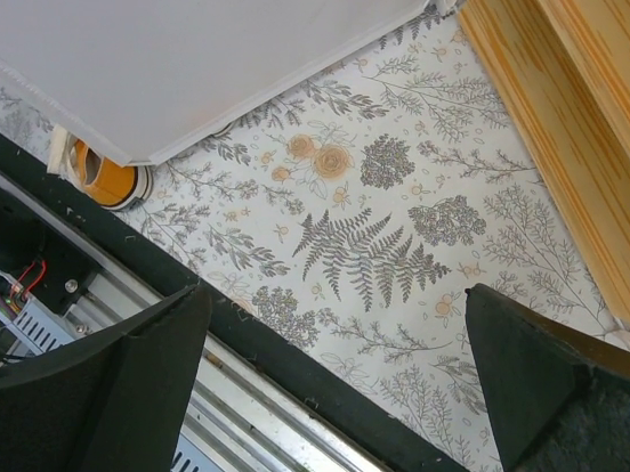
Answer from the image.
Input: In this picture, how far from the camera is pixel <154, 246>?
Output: Estimated at 0.518 meters.
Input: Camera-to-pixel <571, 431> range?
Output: Approximately 0.079 meters.
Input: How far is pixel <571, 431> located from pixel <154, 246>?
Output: They're about 0.496 meters apart.
